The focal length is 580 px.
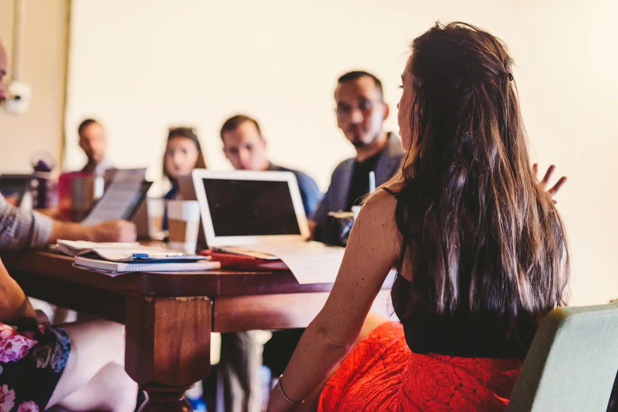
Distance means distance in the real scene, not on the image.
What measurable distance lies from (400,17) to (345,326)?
11.9 ft

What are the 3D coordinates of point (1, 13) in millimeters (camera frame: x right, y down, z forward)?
(-1937, -1217, 3646)

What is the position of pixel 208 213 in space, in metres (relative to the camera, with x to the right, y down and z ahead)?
(-0.27, 0.02, 1.54)

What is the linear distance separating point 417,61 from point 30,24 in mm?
3504

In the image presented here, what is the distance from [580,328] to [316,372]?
17.6 inches

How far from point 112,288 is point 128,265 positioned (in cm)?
8

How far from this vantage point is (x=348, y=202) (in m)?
2.21

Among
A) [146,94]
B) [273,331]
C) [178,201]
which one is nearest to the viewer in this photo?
[178,201]

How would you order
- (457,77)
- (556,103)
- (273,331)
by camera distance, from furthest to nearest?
(556,103) > (273,331) > (457,77)

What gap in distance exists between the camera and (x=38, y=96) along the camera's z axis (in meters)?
3.77

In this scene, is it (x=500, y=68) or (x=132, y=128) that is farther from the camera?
(x=132, y=128)

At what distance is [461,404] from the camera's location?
0.87m

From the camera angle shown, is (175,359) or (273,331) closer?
(175,359)

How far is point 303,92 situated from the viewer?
4152 mm

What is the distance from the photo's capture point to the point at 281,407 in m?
1.02

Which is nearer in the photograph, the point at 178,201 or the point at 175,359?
the point at 175,359

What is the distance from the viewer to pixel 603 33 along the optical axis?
10.1ft

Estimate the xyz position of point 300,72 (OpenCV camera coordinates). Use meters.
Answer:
(-0.06, -0.96, 4.14)

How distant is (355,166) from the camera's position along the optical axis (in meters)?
2.35

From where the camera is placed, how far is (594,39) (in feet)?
10.2

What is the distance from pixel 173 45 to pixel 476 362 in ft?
11.6

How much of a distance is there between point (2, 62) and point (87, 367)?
2.50 feet

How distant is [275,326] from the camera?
45.8 inches
